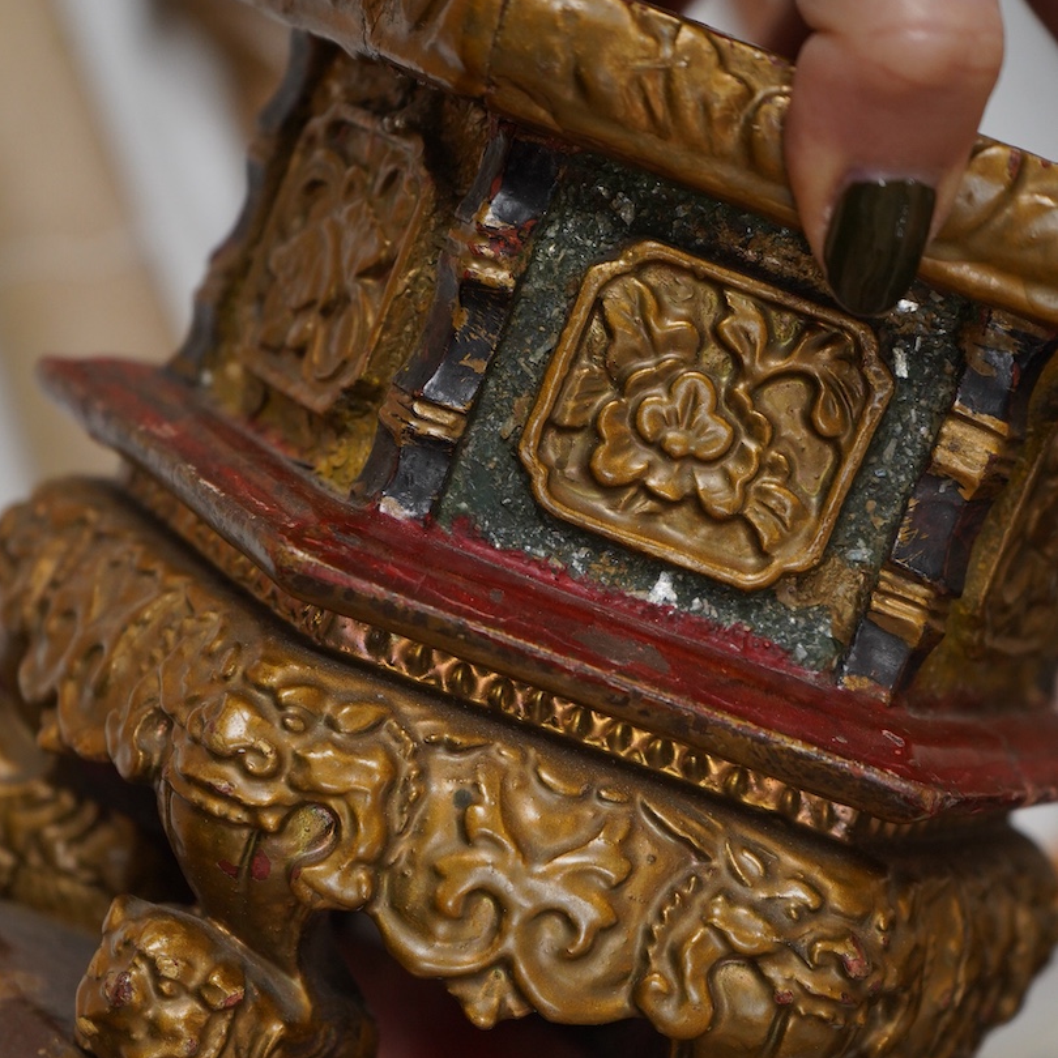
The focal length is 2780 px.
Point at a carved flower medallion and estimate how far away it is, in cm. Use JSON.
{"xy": [704, 417], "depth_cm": 28.8}
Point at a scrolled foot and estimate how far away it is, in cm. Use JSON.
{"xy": [217, 1024], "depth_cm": 28.8}
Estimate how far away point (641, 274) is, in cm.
28.5
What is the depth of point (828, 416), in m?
0.288
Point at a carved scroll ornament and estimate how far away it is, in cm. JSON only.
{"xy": [332, 254], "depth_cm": 30.8}
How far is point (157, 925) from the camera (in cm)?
28.8
